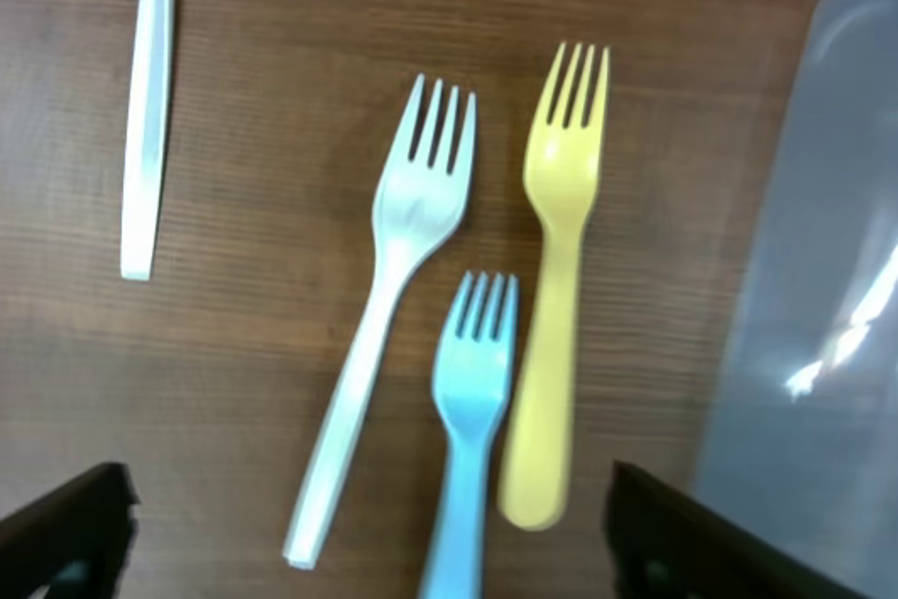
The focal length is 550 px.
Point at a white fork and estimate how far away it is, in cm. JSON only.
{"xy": [421, 198], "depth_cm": 16.8}
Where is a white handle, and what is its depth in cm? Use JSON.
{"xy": [327, 471], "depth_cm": 18.7}
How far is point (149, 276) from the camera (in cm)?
17.4
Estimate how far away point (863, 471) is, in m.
0.209
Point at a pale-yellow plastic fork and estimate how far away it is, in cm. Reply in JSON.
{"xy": [567, 134], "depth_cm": 17.8}
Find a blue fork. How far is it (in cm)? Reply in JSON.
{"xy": [474, 361], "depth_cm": 18.4}
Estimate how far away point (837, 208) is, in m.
0.196
